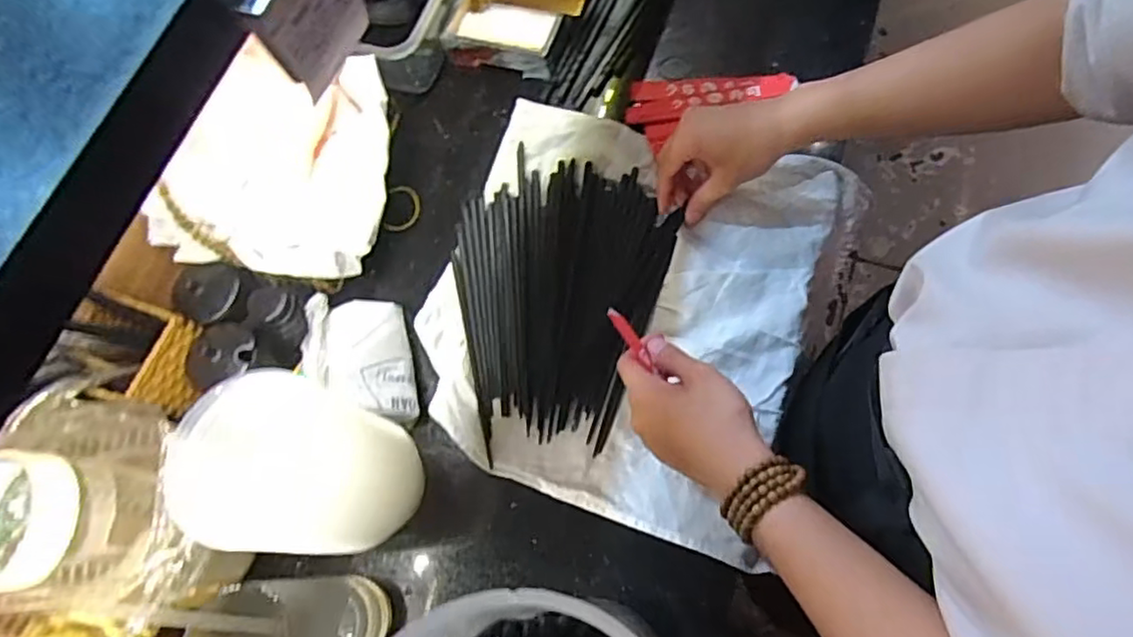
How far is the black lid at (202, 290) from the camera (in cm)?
56.6
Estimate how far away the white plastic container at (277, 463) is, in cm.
47.4
